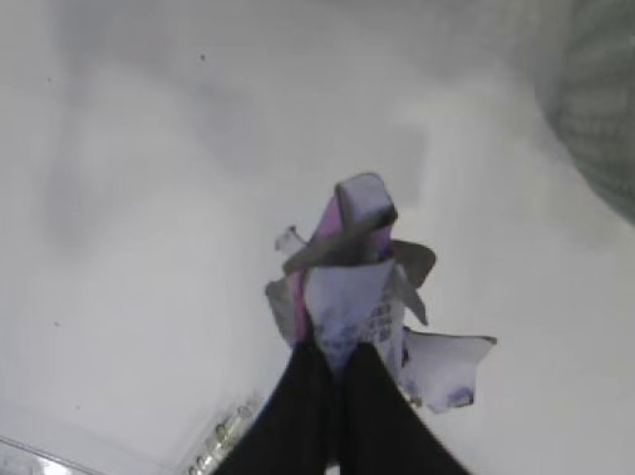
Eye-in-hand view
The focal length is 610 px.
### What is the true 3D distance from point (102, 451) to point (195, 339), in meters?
0.059 m

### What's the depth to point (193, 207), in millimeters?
221 mm

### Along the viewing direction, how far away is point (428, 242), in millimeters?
216 mm

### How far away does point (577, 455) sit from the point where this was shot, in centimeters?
22.5 cm

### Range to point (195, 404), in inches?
9.2 in

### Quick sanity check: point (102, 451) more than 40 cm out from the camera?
no

